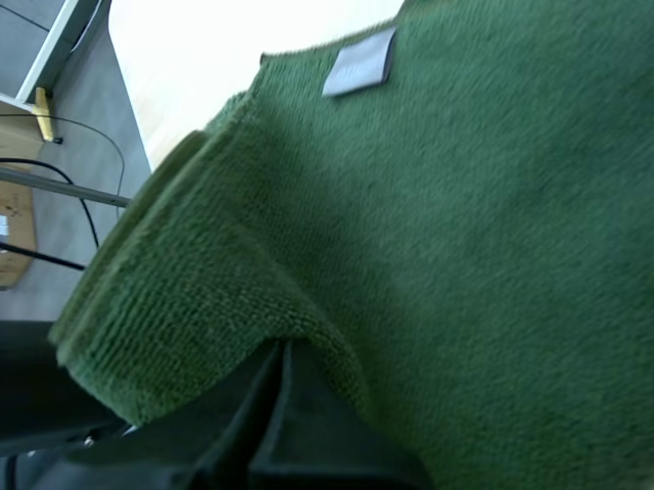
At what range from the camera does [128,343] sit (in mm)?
110

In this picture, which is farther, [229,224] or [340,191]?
[340,191]

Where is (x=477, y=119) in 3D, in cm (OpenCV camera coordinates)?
(4.7, -4.2, 12.8)

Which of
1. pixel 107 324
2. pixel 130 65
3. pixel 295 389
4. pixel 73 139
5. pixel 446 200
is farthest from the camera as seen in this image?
pixel 73 139

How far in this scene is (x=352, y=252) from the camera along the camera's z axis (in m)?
0.15

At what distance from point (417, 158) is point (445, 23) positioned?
0.05 m

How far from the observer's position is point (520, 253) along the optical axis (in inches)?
4.56

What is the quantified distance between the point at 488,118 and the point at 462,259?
0.05 m

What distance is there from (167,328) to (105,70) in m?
2.39

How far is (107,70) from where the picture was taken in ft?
6.54

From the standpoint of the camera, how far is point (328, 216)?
155 millimetres

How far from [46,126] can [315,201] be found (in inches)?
112.00

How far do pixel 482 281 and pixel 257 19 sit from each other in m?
0.23

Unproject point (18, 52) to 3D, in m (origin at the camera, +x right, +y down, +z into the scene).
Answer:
(-1.771, -1.112, 2.229)

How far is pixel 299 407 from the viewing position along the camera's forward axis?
0.08 m

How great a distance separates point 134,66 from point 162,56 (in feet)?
0.15

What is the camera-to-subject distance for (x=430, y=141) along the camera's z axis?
0.14m

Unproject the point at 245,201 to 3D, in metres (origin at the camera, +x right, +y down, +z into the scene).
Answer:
(-0.030, -0.017, 0.141)

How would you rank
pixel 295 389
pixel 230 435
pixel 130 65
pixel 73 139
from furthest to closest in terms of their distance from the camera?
pixel 73 139 → pixel 130 65 → pixel 295 389 → pixel 230 435

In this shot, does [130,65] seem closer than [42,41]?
Yes

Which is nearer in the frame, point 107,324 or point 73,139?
point 107,324

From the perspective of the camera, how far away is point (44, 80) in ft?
7.83

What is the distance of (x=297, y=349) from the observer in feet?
0.36
